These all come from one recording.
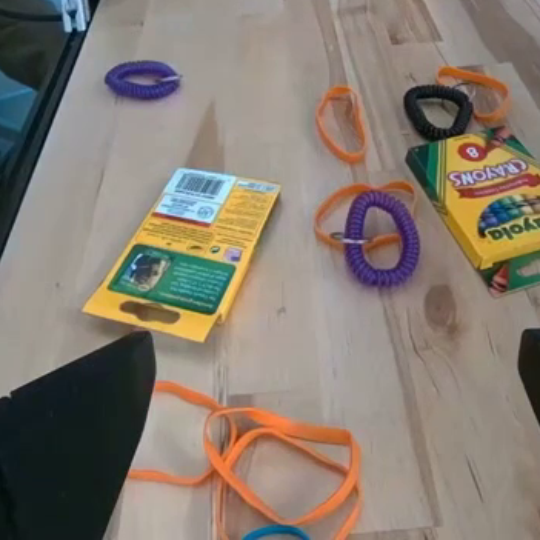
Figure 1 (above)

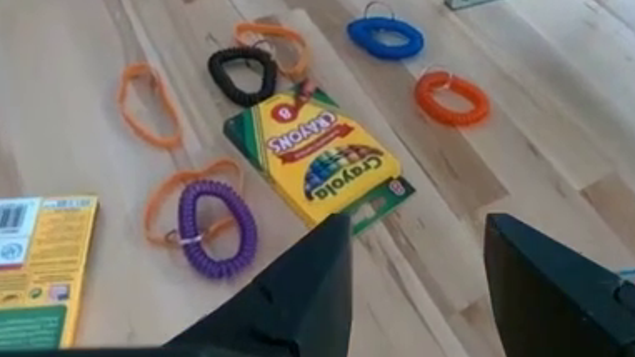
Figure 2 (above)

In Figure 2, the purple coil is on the left.
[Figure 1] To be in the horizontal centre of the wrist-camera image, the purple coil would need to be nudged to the left.
